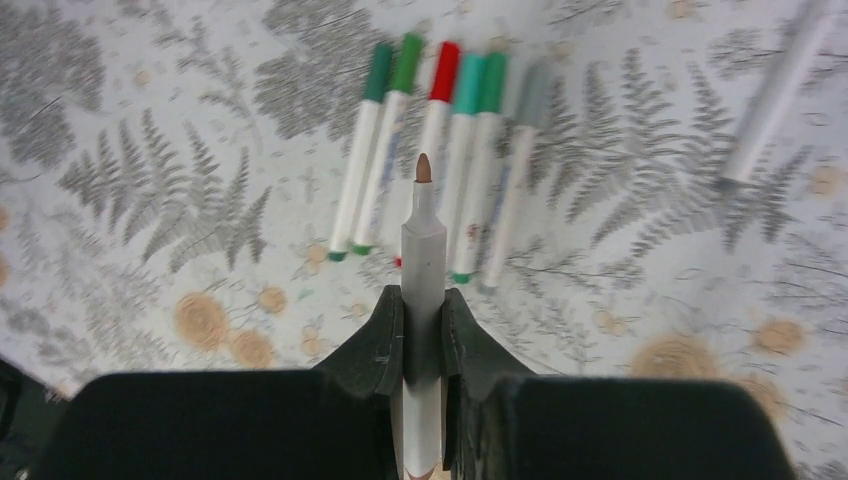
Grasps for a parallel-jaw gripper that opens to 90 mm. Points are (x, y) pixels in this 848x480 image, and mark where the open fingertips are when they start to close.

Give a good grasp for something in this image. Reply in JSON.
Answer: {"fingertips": [[344, 144], [406, 162]]}

